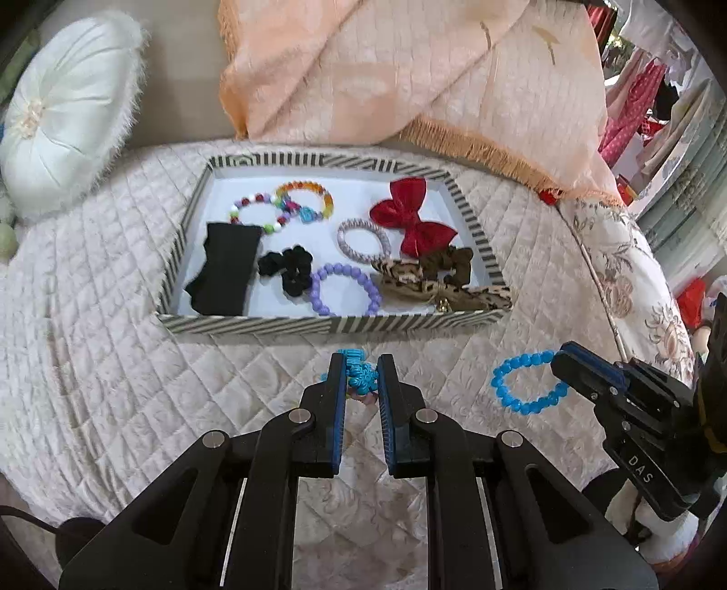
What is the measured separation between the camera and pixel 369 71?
1.017ft

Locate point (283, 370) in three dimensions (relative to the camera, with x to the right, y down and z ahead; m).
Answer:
(-0.061, 0.059, 0.216)

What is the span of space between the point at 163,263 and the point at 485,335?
0.348 m

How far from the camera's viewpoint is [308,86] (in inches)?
13.12

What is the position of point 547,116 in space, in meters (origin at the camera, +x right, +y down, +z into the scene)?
(0.353, -0.341, 0.355)

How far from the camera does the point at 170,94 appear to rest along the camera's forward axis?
306 millimetres

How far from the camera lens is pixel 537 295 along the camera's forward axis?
321 millimetres

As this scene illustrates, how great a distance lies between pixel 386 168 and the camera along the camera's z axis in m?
0.346

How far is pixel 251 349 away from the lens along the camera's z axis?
219 mm

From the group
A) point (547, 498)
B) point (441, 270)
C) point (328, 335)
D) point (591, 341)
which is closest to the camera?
point (547, 498)

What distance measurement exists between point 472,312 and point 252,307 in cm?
19.6

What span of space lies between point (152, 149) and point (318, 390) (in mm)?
541

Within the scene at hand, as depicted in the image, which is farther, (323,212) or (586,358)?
(323,212)

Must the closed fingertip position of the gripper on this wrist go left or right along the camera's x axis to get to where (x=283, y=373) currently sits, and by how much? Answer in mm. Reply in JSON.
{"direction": "left", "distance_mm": 61}

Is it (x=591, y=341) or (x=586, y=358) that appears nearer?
(x=586, y=358)

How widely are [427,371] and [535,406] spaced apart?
0.343 ft

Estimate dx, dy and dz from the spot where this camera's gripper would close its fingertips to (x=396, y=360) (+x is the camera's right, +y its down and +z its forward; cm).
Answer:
(3.3, 2.0, 10.9)

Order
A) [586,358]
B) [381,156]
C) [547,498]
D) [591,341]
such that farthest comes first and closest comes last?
[381,156] → [591,341] → [586,358] → [547,498]

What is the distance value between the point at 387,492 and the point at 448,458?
15.8 centimetres

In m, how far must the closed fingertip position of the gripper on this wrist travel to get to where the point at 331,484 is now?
0.113

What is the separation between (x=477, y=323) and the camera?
266 millimetres

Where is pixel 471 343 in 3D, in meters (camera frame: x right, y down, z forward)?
(0.112, 0.046, 0.263)

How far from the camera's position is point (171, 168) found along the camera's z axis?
1.060 feet

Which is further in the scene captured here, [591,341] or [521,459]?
[591,341]

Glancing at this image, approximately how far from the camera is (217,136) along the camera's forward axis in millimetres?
395

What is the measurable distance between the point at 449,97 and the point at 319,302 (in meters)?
0.368

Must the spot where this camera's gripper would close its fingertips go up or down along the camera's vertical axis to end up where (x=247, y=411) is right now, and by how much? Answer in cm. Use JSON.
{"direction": "down", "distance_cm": 5.3}
